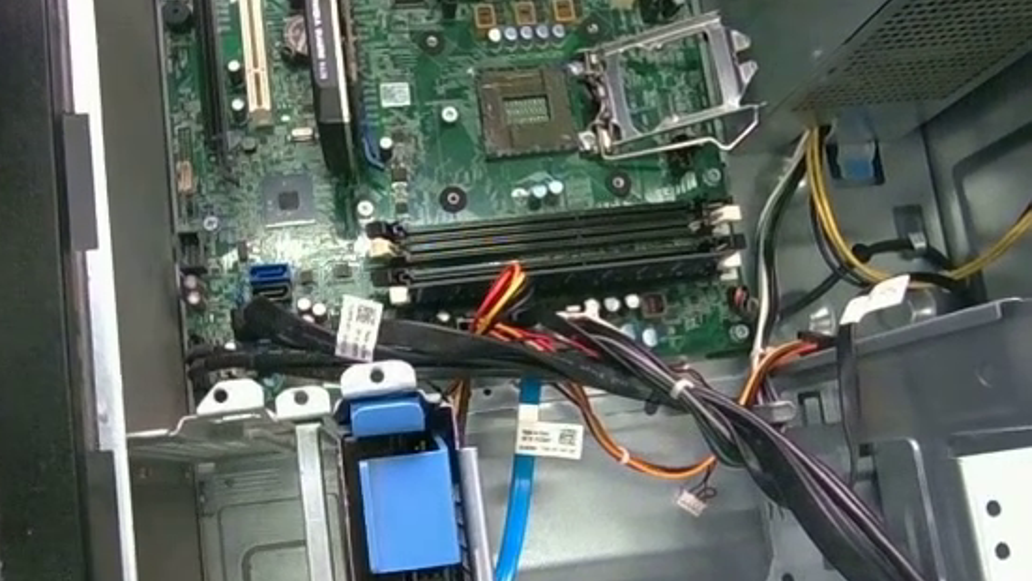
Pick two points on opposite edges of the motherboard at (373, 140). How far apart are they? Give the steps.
True size ≈ 24.6 cm
Endpoints: (169, 140), (733, 140)
Size in the image = 733 − 169 = 564 px
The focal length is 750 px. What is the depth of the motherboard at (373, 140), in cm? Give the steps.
Depth = focal length × true size / size in the image = 750 × 24.6 / 564 = 32.7 cm
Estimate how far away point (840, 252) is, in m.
0.30
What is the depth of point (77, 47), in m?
0.17
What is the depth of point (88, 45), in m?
0.17
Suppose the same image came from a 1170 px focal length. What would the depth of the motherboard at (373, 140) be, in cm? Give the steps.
Depth = focal length × true size / size in the image = 1170 × 24.6 / 564 = 51.0 cm
